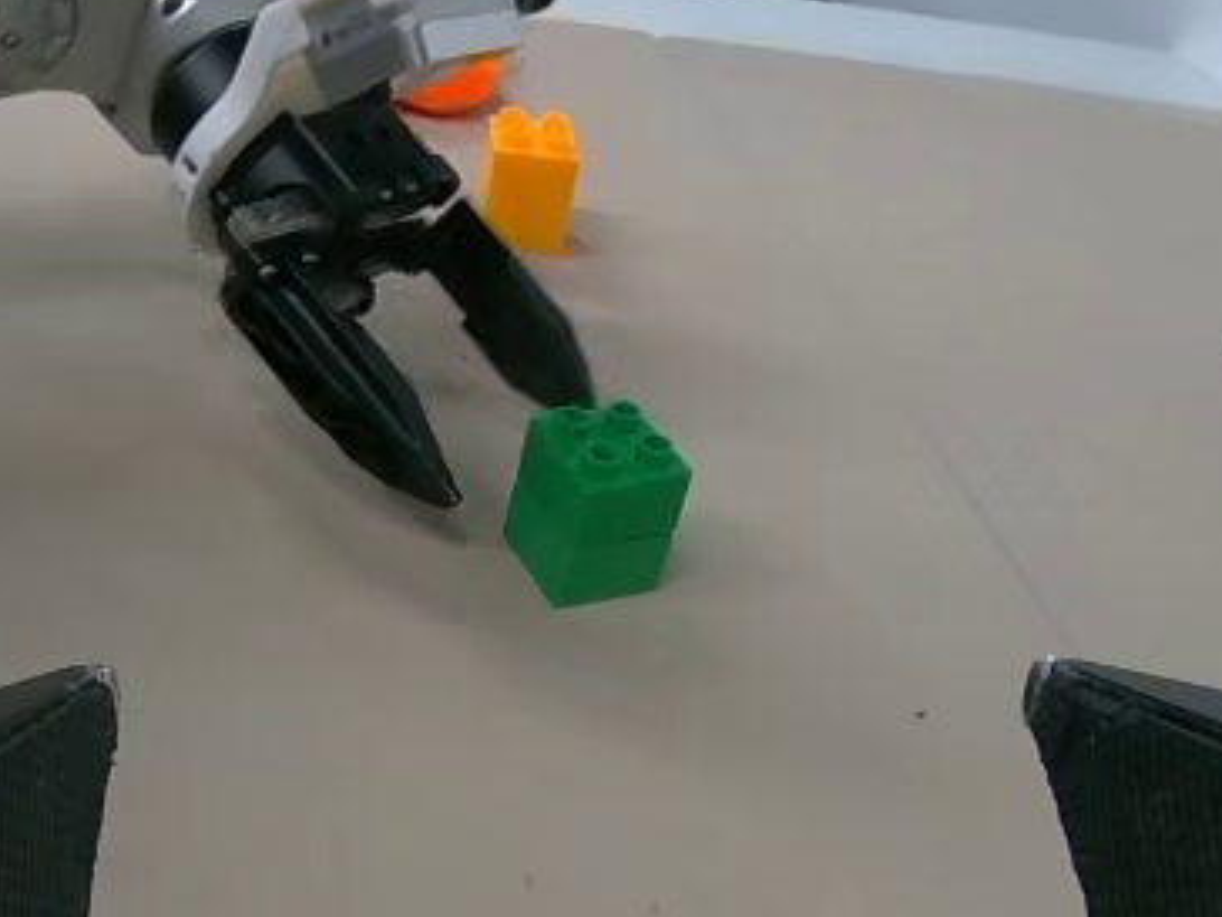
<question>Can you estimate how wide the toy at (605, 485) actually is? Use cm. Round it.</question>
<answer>It's about 4 centimetres across.</answer>
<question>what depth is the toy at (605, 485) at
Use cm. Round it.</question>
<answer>Roughly 31 centimetres from the viewpoint.</answer>
